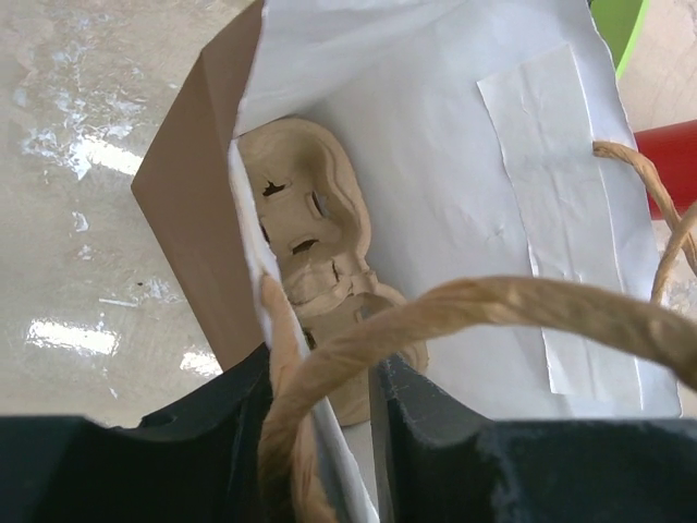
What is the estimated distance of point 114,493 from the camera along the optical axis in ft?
0.135

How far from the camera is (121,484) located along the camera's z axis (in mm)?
42

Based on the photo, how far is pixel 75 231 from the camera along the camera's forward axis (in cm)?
30.8

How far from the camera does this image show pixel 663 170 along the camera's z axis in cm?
43.2

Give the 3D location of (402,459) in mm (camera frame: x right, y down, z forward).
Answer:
(7, 30, 65)

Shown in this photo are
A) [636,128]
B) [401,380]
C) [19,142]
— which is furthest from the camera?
[636,128]

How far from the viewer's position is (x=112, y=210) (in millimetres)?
316

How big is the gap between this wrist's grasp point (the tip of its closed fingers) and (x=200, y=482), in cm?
9.4

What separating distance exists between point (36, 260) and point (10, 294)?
0.094 feet

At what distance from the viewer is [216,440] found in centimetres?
6.2

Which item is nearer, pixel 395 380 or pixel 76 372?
pixel 395 380

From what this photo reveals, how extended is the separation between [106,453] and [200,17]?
1.220 feet

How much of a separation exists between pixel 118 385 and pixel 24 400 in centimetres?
6.0

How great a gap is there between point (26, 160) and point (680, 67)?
718mm

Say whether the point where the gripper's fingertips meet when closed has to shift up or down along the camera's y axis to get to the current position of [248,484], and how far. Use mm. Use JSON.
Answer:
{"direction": "down", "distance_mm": 18}

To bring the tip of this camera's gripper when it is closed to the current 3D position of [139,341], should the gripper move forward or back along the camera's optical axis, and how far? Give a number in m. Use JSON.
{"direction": "forward", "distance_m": 0.181}

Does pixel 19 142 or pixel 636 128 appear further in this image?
pixel 636 128

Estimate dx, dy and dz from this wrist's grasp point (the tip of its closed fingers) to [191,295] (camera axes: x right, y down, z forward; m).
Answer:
(-0.113, -0.002, 0.165)

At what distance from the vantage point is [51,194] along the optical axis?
301 millimetres

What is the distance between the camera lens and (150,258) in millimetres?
328

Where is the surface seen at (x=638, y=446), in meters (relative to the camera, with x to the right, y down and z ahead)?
(0.022, 0.014, 0.032)

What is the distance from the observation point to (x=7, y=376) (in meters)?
0.299

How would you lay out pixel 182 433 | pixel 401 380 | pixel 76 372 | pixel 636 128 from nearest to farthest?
pixel 182 433 < pixel 401 380 < pixel 76 372 < pixel 636 128

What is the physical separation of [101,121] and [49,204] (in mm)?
71

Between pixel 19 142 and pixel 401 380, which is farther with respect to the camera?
pixel 19 142

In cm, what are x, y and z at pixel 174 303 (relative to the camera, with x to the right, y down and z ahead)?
(-14.4, 3.1, 33.7)

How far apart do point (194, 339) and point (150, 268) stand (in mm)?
66
